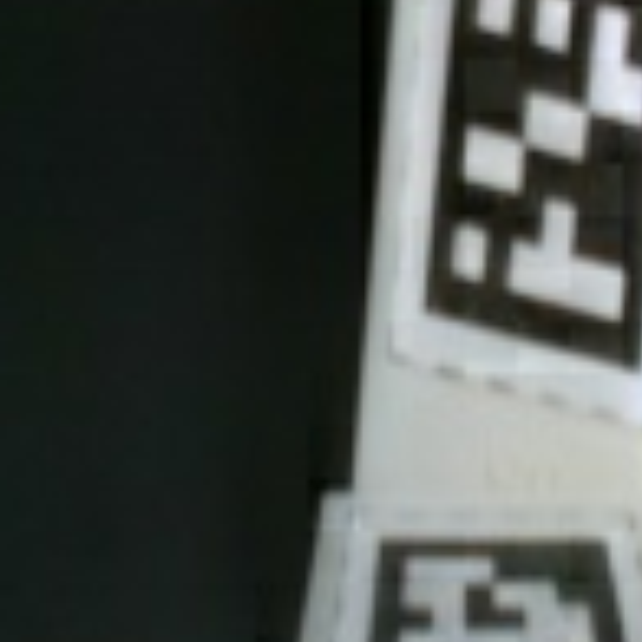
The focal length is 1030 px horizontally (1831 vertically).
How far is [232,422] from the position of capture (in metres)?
0.206

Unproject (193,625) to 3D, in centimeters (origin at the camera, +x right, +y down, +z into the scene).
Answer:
(-2.6, 3.5, 21.4)

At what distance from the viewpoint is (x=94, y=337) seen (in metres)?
0.207

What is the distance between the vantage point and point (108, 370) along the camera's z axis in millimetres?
208

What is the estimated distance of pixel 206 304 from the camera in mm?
203

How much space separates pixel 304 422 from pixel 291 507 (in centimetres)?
1.1

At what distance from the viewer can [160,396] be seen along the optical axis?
0.207 meters

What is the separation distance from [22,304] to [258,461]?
0.049 m

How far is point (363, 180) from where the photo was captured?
19.4 cm

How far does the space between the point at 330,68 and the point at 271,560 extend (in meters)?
0.057

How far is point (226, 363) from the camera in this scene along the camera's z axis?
8.03 inches

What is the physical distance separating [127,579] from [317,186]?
61 millimetres

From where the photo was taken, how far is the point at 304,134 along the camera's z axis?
0.638ft

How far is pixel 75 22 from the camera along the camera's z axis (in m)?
0.198

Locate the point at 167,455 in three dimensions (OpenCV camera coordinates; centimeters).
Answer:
(-3.0, 1.5, 20.9)

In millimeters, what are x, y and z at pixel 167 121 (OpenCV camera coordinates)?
(-29, -21, 198)

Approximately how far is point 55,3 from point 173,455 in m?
0.053
